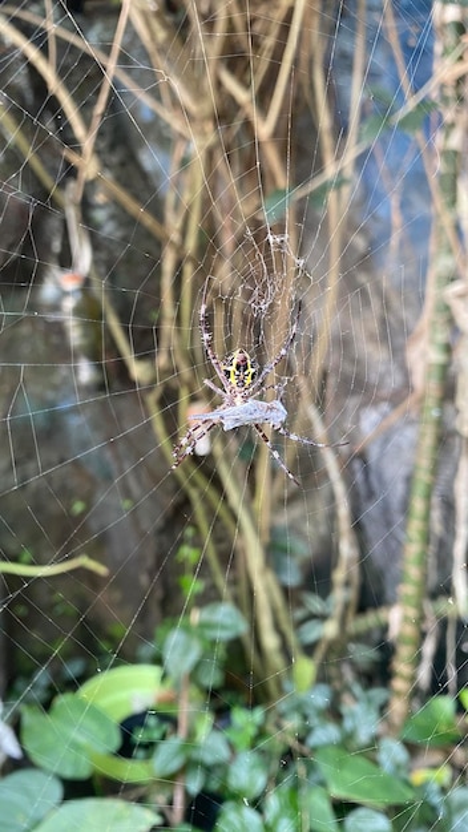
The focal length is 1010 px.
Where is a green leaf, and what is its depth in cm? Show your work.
Pixel: (100, 816)
Endpoints: (35, 828), (161, 816)
Span in pixels = √((161 - 35)² + (828 - 816)²) = 127 px
Real span ≈ 8.0 cm
Depth = focal length × real span / span in pixels = 1010 × 8.0 / 127 = 63.6 cm
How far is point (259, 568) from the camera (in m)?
0.859
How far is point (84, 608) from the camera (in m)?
0.832
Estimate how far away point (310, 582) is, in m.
0.888
